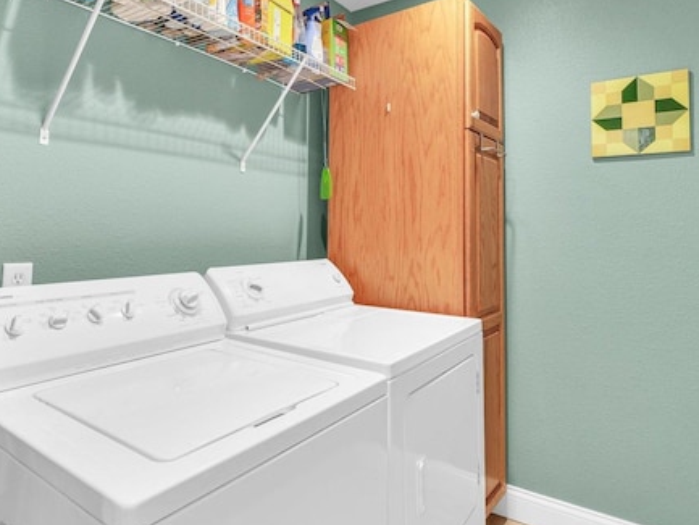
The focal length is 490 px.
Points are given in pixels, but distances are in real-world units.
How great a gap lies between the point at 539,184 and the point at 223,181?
1476 millimetres

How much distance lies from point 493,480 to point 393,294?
3.05 ft

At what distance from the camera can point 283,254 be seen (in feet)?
7.49

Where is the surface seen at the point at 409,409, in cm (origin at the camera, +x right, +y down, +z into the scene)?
(15, 39, 136)

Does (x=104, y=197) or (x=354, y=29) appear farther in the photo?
(x=354, y=29)

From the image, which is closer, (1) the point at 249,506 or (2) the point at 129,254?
(1) the point at 249,506

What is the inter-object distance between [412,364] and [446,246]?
2.68 feet

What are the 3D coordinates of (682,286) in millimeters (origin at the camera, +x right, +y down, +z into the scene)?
(1308, 87, 2161)

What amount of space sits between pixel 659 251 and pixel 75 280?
223 cm

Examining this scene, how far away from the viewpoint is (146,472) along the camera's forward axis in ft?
2.36

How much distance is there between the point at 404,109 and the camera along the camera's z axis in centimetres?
217

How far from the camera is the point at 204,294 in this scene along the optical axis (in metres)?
1.50

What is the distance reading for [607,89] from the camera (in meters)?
2.23

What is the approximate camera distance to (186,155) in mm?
1764

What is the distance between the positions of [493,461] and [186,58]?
7.03ft

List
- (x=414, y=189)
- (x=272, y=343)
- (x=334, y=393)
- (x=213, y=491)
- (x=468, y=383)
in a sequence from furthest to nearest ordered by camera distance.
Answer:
(x=414, y=189)
(x=468, y=383)
(x=272, y=343)
(x=334, y=393)
(x=213, y=491)

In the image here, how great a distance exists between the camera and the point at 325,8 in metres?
2.10

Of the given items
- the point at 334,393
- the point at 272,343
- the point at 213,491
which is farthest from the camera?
the point at 272,343

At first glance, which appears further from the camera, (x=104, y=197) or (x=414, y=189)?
(x=414, y=189)

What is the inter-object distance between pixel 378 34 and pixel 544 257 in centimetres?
128

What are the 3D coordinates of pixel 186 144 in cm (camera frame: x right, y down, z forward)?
(-61, -44, 176)

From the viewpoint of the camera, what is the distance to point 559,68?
2343 mm

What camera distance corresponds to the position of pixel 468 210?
2064mm
